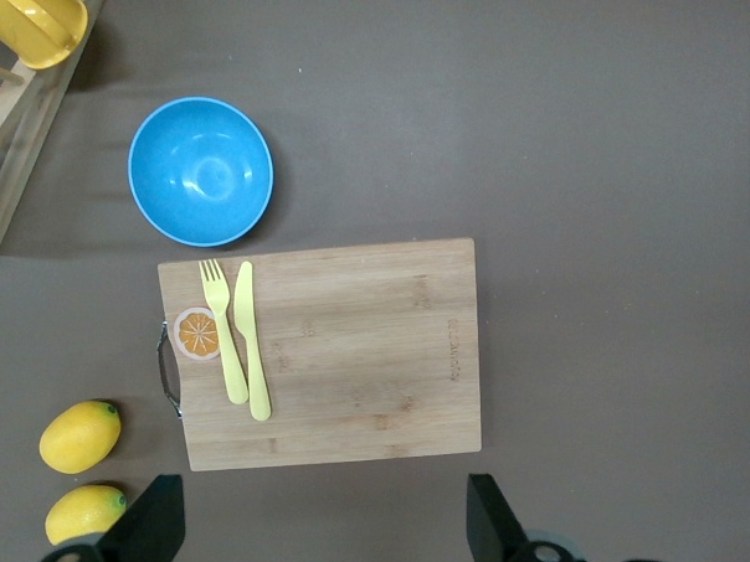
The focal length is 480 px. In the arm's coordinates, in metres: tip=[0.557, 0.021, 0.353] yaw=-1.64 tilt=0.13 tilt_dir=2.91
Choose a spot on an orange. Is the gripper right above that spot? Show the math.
Orange: at (194, 328)
Going straight down, the gripper lands at: (353, 291)
Gap right in the image ≈ -0.169 m
Gap up in the image ≈ -0.035 m
Image right, in the arm's axes = (cos(yaw), sin(yaw)) = (cos(-1.64), sin(-1.64)) = (-0.069, -0.998)
Image up, in the arm's axes = (-sin(yaw), cos(yaw)) = (0.998, -0.069)
Move = gap right × image right + gap up × image up = -0.169 × (-0.069, -0.998) + (-0.035) × (0.998, -0.069) = (-0.023, 0.171) m
Goal = tip + move = (0.557, 0.021) + (-0.023, 0.171) = (0.534, 0.192) m
Length of the move = √((-0.023)² + 0.171²) = 0.173 m
Lined up (within 0.02 m)? 0.173 ≥ 0.02, so no
